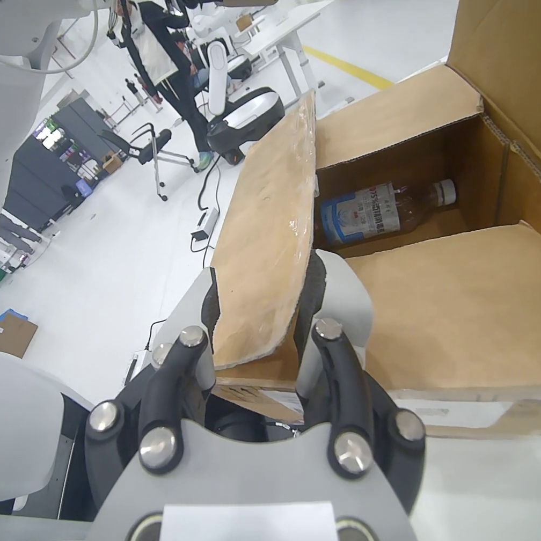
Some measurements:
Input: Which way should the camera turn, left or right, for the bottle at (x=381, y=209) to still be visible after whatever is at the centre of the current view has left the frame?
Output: right
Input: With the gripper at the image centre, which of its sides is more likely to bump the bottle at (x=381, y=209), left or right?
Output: right
